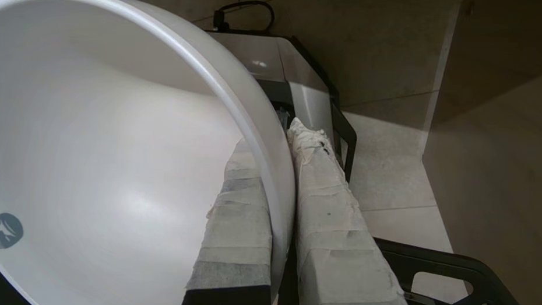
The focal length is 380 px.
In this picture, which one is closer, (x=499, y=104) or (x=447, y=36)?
(x=499, y=104)

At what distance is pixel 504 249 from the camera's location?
440 mm

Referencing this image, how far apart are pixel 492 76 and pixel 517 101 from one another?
0.424 feet

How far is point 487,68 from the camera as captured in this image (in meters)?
0.623

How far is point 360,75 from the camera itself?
106.6cm

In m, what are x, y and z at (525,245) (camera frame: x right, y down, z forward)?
(0.258, 0.095, 0.394)

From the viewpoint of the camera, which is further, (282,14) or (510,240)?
(282,14)

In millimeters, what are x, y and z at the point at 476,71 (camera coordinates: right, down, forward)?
(358, -141, 679)

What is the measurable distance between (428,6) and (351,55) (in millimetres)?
220

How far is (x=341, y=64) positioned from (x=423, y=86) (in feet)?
0.745

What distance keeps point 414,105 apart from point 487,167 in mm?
543

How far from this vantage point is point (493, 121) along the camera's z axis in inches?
21.53

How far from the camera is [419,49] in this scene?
1.013 m

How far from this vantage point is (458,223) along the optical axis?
62.5 cm

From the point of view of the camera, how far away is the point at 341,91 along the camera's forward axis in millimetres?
1089

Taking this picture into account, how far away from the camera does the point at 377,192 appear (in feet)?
3.764

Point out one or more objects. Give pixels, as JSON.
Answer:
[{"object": "bowl", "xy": [96, 171]}]

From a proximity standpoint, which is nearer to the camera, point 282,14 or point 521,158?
point 521,158
